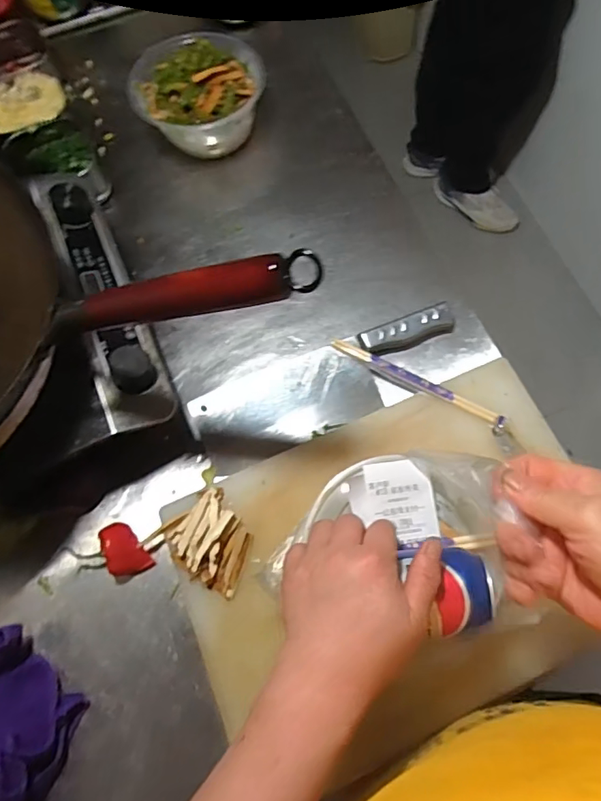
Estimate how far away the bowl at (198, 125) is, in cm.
67.7
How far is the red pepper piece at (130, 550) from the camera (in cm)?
50.0
